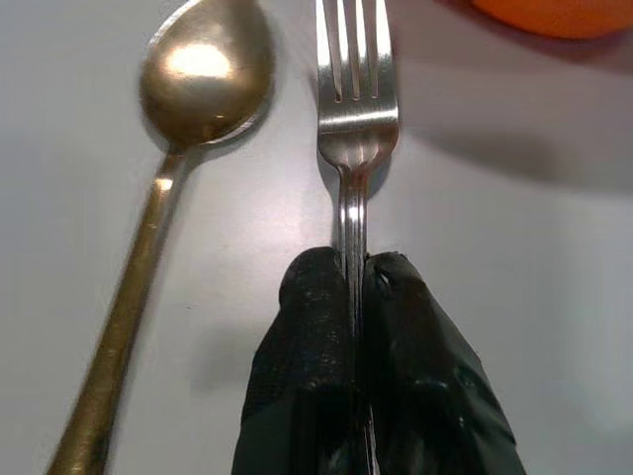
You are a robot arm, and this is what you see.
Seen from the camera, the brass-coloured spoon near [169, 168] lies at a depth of 117 mm.
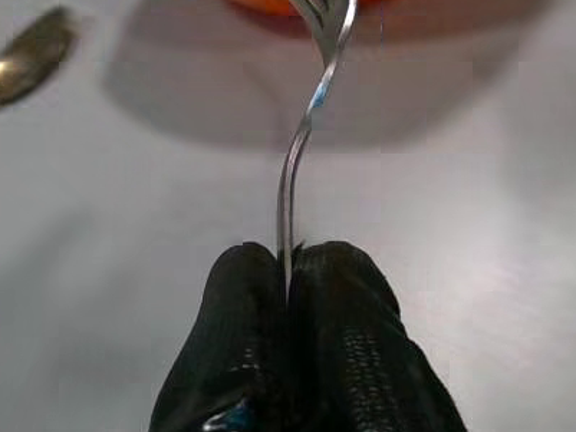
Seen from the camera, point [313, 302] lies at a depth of 79 mm.
